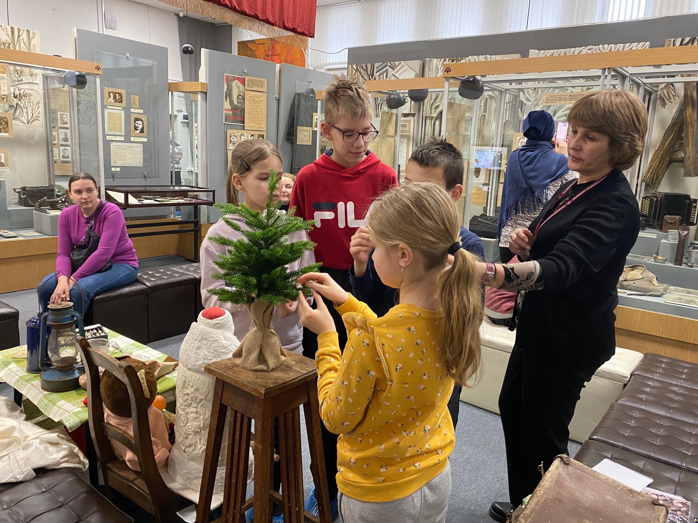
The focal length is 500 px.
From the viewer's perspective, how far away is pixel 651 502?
1261mm

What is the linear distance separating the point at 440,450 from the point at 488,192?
322cm

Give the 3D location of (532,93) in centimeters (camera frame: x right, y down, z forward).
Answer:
(143, -131, 389)

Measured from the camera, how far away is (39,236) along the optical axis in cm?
545

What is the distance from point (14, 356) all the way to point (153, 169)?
5.03m

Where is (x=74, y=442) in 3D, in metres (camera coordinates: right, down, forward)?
(-1.13, 0.74, 2.04)

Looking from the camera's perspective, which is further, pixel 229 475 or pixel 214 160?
pixel 214 160

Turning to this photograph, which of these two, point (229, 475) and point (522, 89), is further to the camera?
point (522, 89)

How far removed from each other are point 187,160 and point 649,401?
656cm

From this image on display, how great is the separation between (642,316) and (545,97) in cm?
176

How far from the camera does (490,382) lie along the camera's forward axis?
3184 mm

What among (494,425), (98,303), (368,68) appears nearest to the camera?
(494,425)

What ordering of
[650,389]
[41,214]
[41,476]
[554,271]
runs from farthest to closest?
[41,214]
[650,389]
[41,476]
[554,271]

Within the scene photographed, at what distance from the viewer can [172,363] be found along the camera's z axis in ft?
8.27

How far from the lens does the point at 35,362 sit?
238 cm

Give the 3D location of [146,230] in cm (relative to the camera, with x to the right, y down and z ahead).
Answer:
(-284, -43, 699)

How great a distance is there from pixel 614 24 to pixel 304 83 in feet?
14.7

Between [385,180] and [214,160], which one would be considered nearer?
[385,180]

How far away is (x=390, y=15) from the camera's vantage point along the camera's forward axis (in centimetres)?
933

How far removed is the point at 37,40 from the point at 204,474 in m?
7.53

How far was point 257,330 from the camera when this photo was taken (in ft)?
4.63

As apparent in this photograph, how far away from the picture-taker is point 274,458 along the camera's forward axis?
1.74 meters

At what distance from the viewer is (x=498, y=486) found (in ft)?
8.13
